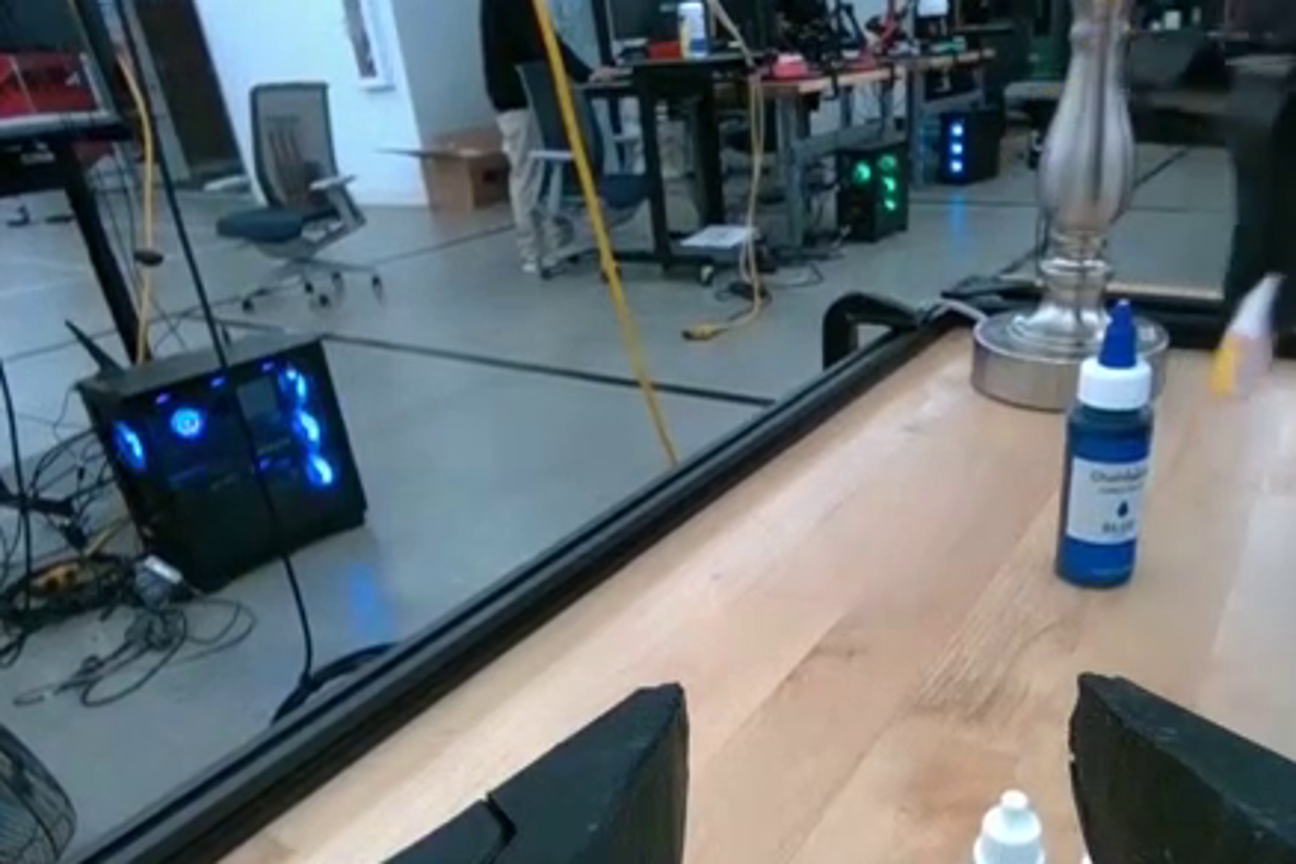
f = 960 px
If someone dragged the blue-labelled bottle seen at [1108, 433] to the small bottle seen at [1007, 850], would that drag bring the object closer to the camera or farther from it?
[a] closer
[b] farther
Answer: [a]
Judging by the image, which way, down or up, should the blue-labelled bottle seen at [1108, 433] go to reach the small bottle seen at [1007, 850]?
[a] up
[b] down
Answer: [b]
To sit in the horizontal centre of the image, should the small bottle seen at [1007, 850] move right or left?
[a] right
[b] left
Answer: [b]
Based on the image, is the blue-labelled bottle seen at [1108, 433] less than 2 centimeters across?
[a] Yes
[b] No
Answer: [b]
